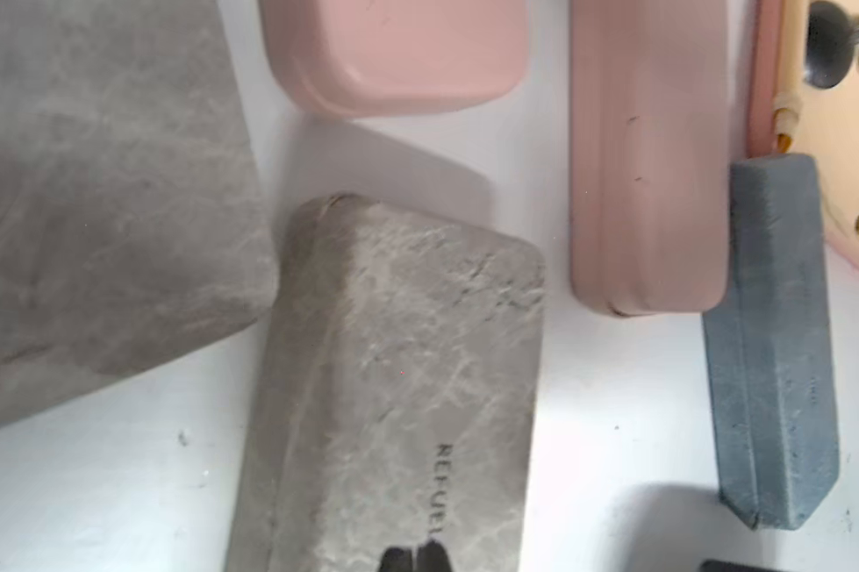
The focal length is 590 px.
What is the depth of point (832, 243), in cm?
39.6
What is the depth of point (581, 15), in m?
0.22
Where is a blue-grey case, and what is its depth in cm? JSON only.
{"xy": [771, 340], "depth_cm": 26.4}
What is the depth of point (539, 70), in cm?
21.5
